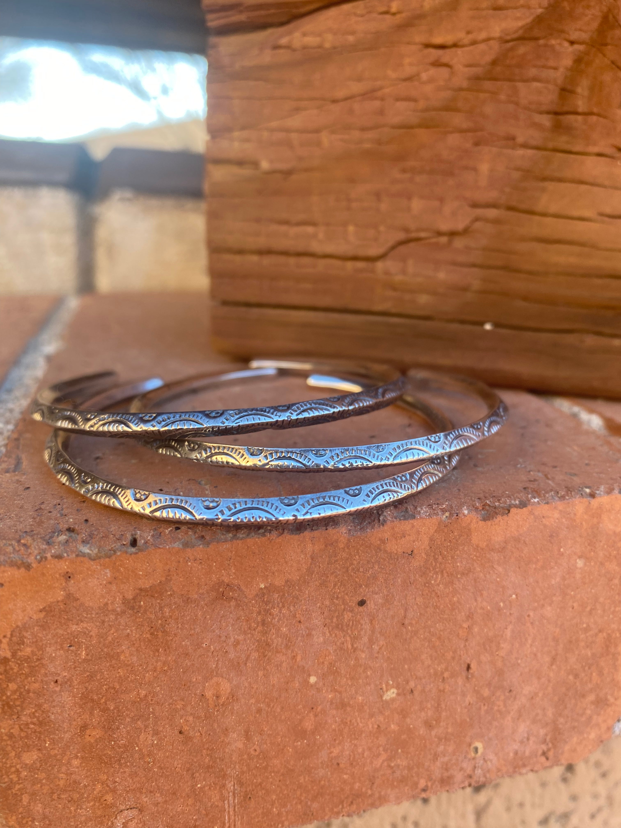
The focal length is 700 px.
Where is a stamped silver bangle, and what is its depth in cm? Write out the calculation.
Pixel: (243, 503)
Opposite edges: (55, 474), (442, 477)
Span in the image = sqrt((442 - 55)**2 + (477 - 474)**2) = 387 px
Physical span ~ 6.0 cm
Distance = focal length * physical span / span in the image = 700 * 6.0 / 387 = 10.9 cm
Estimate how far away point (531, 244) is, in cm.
14.9
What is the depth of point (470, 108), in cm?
13.8
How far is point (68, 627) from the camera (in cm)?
10.1
